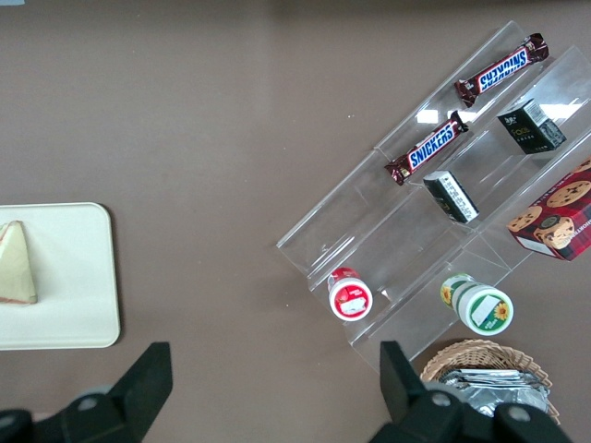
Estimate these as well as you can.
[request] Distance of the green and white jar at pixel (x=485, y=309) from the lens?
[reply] roughly 38.0 centimetres
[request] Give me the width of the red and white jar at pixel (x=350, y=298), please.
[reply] roughly 5.0 centimetres
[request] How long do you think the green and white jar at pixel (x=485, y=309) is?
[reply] roughly 8.4 centimetres
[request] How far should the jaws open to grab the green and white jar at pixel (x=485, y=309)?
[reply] roughly 4.5 centimetres
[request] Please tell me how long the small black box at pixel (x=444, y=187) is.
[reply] roughly 7.7 centimetres
